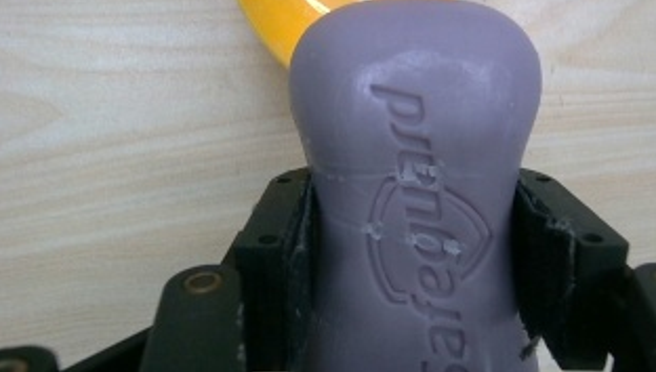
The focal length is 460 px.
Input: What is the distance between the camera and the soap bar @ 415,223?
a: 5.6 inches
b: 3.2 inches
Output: b: 3.2 inches
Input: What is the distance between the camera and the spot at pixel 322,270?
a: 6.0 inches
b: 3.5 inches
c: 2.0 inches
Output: b: 3.5 inches
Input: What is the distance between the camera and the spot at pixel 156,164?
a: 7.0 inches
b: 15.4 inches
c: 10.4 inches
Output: a: 7.0 inches
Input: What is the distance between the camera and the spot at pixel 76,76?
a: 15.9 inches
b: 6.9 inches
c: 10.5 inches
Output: b: 6.9 inches
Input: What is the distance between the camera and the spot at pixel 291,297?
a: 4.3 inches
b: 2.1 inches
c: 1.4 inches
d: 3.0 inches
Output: d: 3.0 inches
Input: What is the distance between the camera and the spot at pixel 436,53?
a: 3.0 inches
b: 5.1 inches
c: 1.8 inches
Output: a: 3.0 inches
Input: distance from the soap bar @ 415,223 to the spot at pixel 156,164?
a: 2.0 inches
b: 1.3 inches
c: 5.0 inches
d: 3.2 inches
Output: c: 5.0 inches
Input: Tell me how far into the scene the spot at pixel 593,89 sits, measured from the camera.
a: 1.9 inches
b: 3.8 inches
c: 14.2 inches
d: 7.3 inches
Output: d: 7.3 inches
